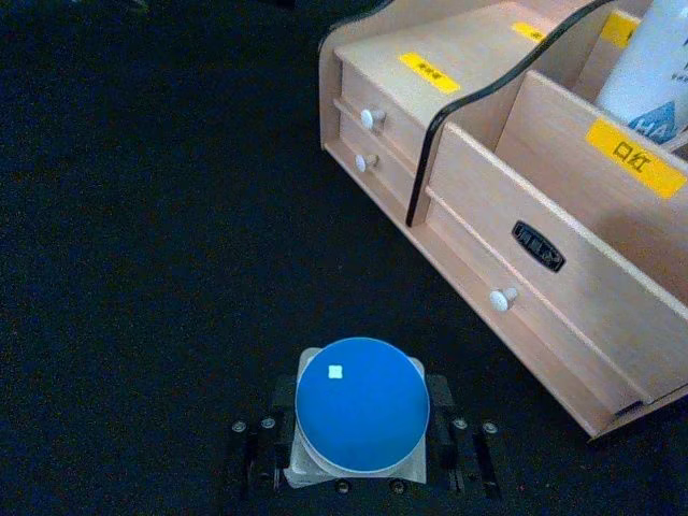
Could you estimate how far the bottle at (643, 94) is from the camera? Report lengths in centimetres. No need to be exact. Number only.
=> 20
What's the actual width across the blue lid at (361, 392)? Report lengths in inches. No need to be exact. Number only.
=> 2
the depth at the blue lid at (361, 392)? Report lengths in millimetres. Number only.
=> 152
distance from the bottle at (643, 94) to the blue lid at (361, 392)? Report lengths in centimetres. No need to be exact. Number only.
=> 19
